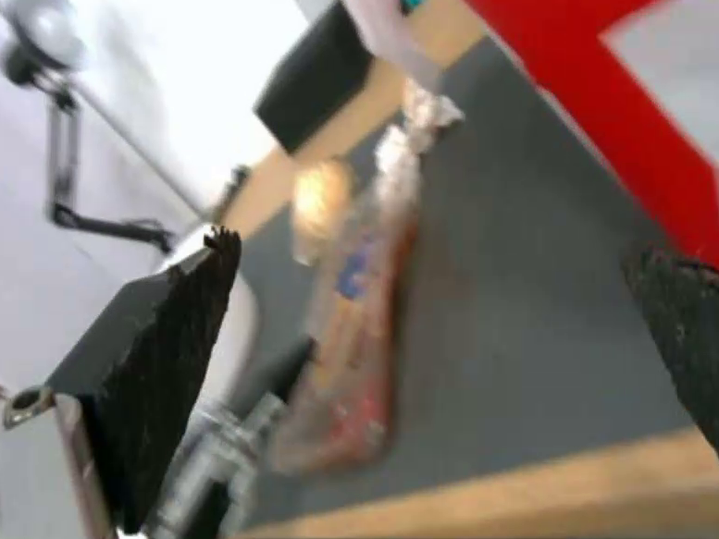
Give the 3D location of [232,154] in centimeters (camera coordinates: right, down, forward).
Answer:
(-29.2, -20.1, 105.3)

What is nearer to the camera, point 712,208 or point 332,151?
point 712,208

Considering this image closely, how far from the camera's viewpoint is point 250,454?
0.289m

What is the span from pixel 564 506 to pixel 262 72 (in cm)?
85.8

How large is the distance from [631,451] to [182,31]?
0.946 metres

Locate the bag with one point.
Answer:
(649, 55)

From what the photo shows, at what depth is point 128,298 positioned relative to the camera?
0.093m

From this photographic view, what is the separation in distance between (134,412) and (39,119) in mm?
1230

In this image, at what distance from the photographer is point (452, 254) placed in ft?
1.178

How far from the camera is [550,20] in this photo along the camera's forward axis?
15.3cm

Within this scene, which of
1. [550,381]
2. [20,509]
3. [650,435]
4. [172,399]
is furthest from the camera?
[550,381]

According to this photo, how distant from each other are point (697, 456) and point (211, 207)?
1129 millimetres

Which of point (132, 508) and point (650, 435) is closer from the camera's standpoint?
point (132, 508)

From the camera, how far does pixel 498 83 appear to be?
1.423 ft

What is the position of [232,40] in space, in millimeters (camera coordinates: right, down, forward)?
(-249, -341, 888)

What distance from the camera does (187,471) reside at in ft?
0.926

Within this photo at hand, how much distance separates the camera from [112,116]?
3.494 feet

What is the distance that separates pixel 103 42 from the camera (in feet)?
3.133
